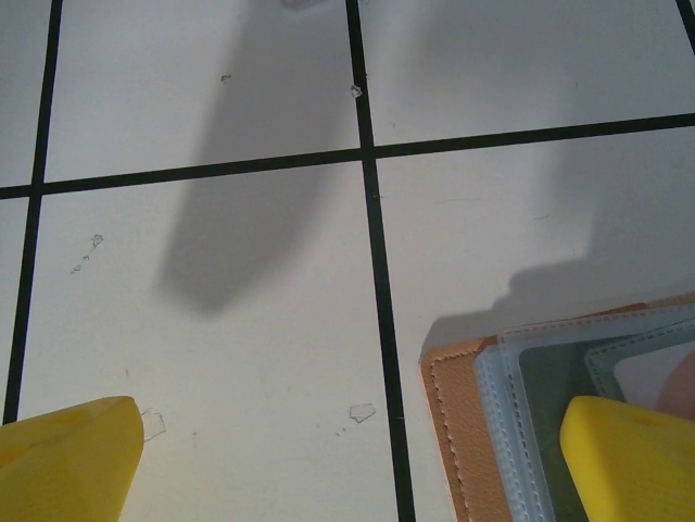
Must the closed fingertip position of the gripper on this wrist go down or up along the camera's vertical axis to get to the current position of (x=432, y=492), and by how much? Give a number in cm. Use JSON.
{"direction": "down", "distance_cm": 1.9}

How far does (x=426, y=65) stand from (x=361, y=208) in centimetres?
5.0

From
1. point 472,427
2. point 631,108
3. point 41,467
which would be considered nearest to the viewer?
point 41,467

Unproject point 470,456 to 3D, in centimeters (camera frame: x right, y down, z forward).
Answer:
(2.9, 4.5, 9.9)

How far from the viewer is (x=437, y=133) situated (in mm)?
123

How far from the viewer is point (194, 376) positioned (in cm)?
11.1

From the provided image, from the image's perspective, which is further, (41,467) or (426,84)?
(426,84)

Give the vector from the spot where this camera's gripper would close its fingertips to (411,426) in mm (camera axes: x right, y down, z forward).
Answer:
(15, 5, 10)

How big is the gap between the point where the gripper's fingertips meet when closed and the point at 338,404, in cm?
1.3

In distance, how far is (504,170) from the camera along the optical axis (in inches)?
4.69

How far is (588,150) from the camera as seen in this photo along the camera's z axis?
11.9 cm

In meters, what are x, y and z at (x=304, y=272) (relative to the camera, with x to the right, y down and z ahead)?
(-0.011, 0.002, 0.116)

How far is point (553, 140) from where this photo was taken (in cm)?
12.0

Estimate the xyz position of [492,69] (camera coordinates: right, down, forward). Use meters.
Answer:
(0.044, -0.058, 0.127)

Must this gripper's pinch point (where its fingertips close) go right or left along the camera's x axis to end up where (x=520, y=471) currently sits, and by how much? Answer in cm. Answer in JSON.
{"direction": "right", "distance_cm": 3.8}

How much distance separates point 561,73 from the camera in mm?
125

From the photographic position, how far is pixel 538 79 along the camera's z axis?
125mm

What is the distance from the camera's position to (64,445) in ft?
0.23

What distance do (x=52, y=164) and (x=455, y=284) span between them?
0.408 ft

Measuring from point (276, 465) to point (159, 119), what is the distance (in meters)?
0.10

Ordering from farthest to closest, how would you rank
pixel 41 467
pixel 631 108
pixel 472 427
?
pixel 631 108 → pixel 472 427 → pixel 41 467

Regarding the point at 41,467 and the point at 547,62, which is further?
the point at 547,62

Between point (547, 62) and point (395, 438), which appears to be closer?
point (395, 438)

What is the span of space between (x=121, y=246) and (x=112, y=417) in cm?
5.4

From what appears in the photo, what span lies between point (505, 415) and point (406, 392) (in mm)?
23

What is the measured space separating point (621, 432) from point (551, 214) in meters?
0.06

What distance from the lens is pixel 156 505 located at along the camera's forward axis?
103mm
